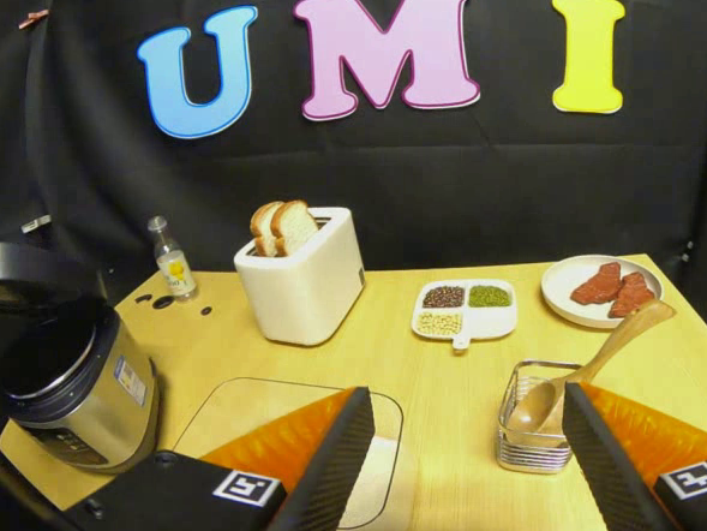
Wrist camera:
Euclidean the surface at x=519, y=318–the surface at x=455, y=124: 43.3 cm
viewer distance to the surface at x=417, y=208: 77.8 cm
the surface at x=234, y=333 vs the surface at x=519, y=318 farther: The surface at x=234, y=333
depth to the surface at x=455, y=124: 68.1 cm
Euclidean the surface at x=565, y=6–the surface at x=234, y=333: 94.8 cm
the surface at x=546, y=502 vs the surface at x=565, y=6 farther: The surface at x=565, y=6
